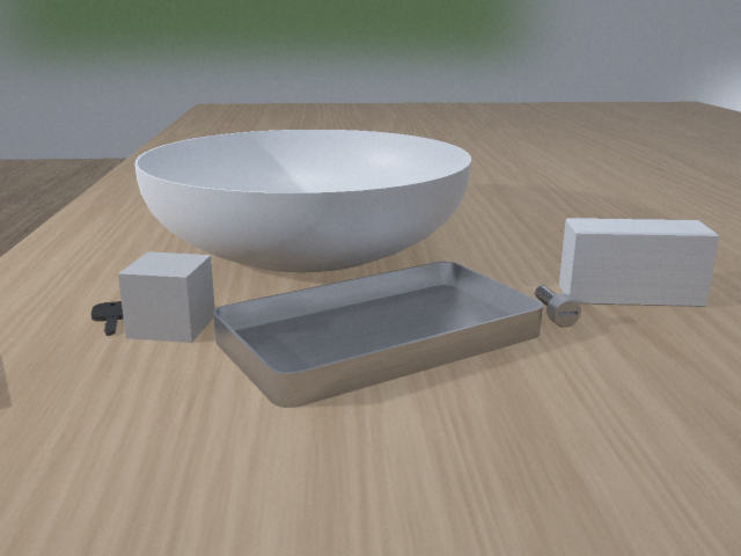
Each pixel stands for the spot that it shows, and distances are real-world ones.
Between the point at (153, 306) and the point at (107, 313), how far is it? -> Around 0.056 meters.
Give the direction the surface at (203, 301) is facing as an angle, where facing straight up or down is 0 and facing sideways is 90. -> Around 90°.
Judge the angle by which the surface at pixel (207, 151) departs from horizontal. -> Around 83°.
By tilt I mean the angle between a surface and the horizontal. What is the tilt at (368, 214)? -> Around 81°.
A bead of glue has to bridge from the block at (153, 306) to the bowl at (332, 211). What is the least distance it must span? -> Around 0.030 meters.
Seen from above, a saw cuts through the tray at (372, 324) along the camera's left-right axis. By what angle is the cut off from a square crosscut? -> Around 59°.
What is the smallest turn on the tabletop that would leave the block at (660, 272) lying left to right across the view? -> Around 3°.
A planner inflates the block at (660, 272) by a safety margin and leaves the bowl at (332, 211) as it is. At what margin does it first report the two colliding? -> Around 0.079 meters.
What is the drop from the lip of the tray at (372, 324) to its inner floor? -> Around 0.017 meters.
